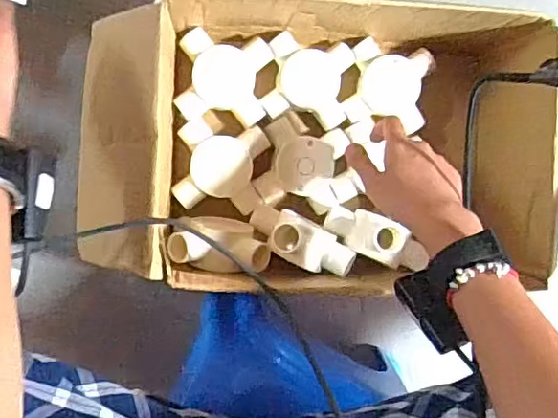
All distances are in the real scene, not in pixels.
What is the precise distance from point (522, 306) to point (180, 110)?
0.390 meters

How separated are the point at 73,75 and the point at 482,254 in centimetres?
47.3

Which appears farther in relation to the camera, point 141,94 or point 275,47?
point 275,47

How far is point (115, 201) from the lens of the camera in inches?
21.25

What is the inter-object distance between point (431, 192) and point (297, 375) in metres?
0.196

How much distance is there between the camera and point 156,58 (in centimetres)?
49.8

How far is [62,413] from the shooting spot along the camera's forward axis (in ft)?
1.223

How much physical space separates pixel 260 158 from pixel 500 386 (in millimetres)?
348

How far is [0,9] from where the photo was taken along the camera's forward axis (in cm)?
43.9

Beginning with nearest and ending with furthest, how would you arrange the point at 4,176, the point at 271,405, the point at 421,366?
1. the point at 4,176
2. the point at 271,405
3. the point at 421,366

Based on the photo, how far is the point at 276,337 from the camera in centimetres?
53.9

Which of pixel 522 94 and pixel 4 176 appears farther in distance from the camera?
pixel 522 94

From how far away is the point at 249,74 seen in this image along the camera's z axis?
24.53 inches

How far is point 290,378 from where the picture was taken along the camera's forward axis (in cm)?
51.1

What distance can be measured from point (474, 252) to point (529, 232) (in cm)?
19.2

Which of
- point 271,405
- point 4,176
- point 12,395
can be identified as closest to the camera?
point 12,395

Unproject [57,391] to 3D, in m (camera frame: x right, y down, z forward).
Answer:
(-0.140, 0.116, 0.380)

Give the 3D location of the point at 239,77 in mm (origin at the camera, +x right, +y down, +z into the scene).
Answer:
(-42, -141, 621)

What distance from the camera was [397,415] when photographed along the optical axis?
16.93 inches

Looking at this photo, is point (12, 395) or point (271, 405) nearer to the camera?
point (12, 395)

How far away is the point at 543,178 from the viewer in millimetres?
558

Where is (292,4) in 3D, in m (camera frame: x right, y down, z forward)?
(0.012, -0.188, 0.525)

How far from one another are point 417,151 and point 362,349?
29.5cm
